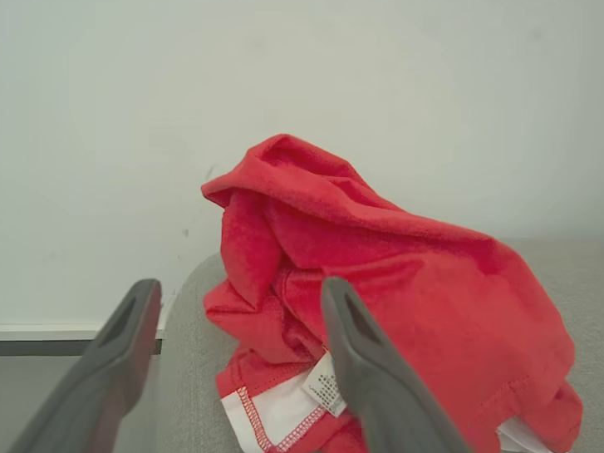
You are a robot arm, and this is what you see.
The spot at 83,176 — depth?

19.1 in

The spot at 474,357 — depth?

7.7 in

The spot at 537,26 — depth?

18.8 in

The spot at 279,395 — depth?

8.7 in

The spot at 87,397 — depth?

2.7 in

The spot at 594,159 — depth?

22.4 in

